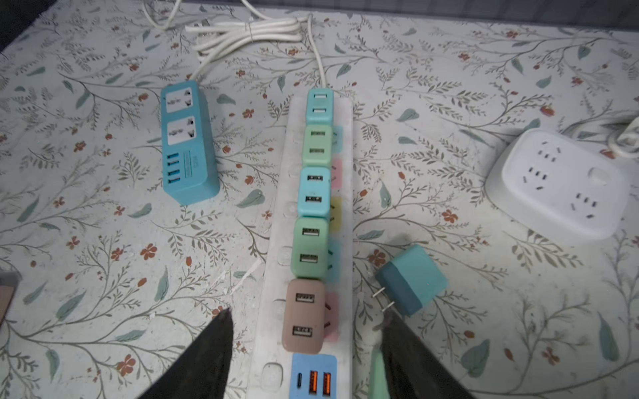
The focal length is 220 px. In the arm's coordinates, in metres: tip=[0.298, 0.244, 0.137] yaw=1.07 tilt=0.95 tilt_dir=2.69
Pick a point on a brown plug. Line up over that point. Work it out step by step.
Brown plug: at (306, 333)
Going straight down, the gripper lands at: (311, 320)
Gap right in the image ≈ -0.003 m
Gap up in the image ≈ -0.006 m
Image right, in the arm's axes = (cos(yaw), sin(yaw)) = (cos(1.07), sin(1.07)) = (0.480, 0.877)
Image up, in the arm's axes = (-sin(yaw), cos(yaw)) = (-0.877, 0.480)
Move = gap right × image right + gap up × image up = -0.003 × (0.480, 0.877) + (-0.006) × (-0.877, 0.480) = (0.004, -0.006) m
Goal = tip + move = (0.298, 0.244) + (0.004, -0.006) = (0.302, 0.238) m
Length of the move = √(0.004² + (-0.006)²) = 0.007 m
Lined up to begin with (within 0.02 m)? 0.007 < 0.02, so yes
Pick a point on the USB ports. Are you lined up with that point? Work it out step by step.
USB ports: at (313, 380)
Going straight down, the gripper lands at: (311, 320)
Gap right in the image ≈ 0.000 m
Gap up in the image ≈ -0.037 m
Image right, in the arm's axes = (cos(yaw), sin(yaw)) = (cos(1.07), sin(1.07)) = (0.480, 0.877)
Image up, in the arm's axes = (-sin(yaw), cos(yaw)) = (-0.877, 0.480)
Move = gap right × image right + gap up × image up = 0.000 × (0.480, 0.877) + (-0.037) × (-0.877, 0.480) = (0.032, -0.018) m
Goal = tip + move = (0.298, 0.244) + (0.032, -0.018) = (0.330, 0.226) m
Length of the move = √(0.032² + (-0.018)²) = 0.037 m
Lined up (within 0.02 m)? 0.037 ≥ 0.02, so no
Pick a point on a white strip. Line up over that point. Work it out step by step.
White strip: at (276, 263)
Going straight down, the gripper lands at: (311, 320)
Gap right in the image ≈ -0.033 m
Gap up in the image ≈ 0.044 m
Image right, in the arm's axes = (cos(yaw), sin(yaw)) = (cos(1.07), sin(1.07)) = (0.480, 0.877)
Image up, in the arm's axes = (-sin(yaw), cos(yaw)) = (-0.877, 0.480)
Move = gap right × image right + gap up × image up = -0.033 × (0.480, 0.877) + 0.044 × (-0.877, 0.480) = (-0.054, -0.008) m
Goal = tip + move = (0.298, 0.244) + (-0.054, -0.008) = (0.244, 0.236) m
Length of the move = √((-0.054)² + (-0.008)²) = 0.055 m
Lined up to begin with (within 0.02 m)? 0.055 ≥ 0.02, so no
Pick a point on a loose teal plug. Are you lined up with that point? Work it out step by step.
Loose teal plug: at (413, 279)
Going straight down, the gripper lands at: (311, 320)
Gap right in the image ≈ 0.086 m
Gap up in the image ≈ 0.029 m
Image right, in the arm's axes = (cos(yaw), sin(yaw)) = (cos(1.07), sin(1.07)) = (0.480, 0.877)
Image up, in the arm's axes = (-sin(yaw), cos(yaw)) = (-0.877, 0.480)
Move = gap right × image right + gap up × image up = 0.086 × (0.480, 0.877) + 0.029 × (-0.877, 0.480) = (0.016, 0.089) m
Goal = tip + move = (0.298, 0.244) + (0.016, 0.089) = (0.314, 0.333) m
Length of the move = √(0.016² + 0.089²) = 0.090 m
Lined up (within 0.02 m)? 0.090 ≥ 0.02, so no
